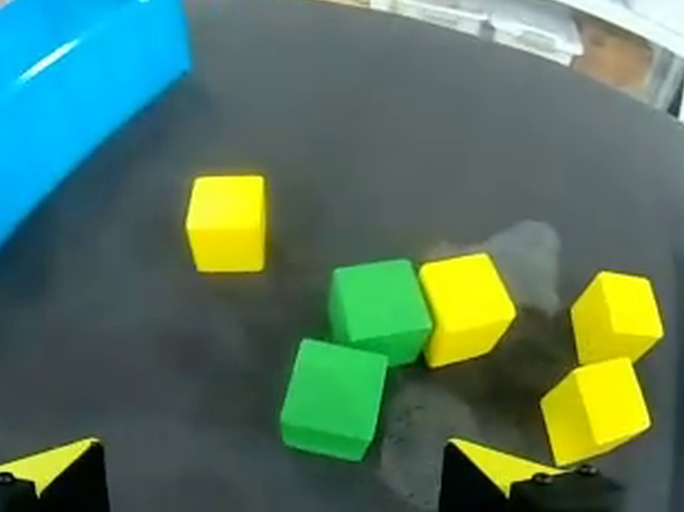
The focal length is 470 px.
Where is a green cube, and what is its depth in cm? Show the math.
Position in the image: (336, 382)
Endpoints: (288, 390), (379, 411)
Size in the image = √((379 - 288)² + (411 - 390)²) = 93 px
Actual size ≈ 2.8 cm
Depth = focal length · actual size / size in the image = 470 · 2.8 / 93 = 14.2 cm
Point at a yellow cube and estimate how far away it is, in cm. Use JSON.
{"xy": [468, 301], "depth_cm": 15.8}
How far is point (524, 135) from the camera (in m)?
0.259
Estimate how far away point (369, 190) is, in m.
0.230
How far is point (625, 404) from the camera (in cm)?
13.0
